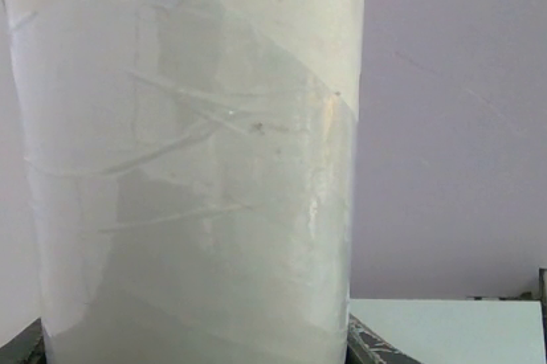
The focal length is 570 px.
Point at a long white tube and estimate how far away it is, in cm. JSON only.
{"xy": [186, 25], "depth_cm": 7.4}
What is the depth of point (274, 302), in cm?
8.6
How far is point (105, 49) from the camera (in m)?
0.076
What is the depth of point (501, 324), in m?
0.653
